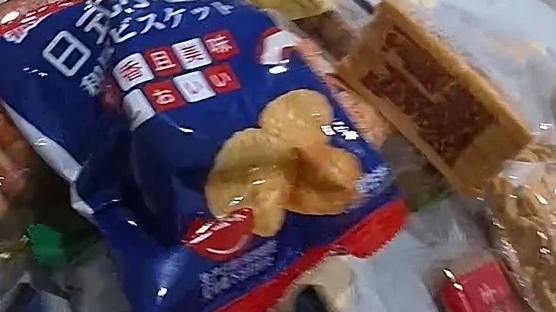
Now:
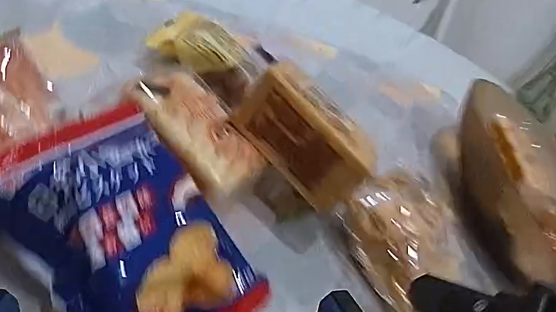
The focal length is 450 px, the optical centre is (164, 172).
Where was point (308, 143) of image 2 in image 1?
[447, 97]
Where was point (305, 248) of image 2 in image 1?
[437, 242]
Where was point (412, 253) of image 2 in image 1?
out of view
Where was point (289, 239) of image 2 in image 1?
[418, 230]
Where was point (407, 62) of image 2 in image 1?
[506, 14]
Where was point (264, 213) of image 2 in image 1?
hidden
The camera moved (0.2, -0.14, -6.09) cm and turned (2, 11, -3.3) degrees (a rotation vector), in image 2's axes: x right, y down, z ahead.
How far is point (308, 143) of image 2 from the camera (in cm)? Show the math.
Same point in image 1: (447, 97)
Lens distortion: too large to triangulate
Depth: about 20.7 cm
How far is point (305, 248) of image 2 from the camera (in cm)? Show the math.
Same point in image 1: (437, 242)
Lens distortion: too large to triangulate
Depth: about 23.7 cm
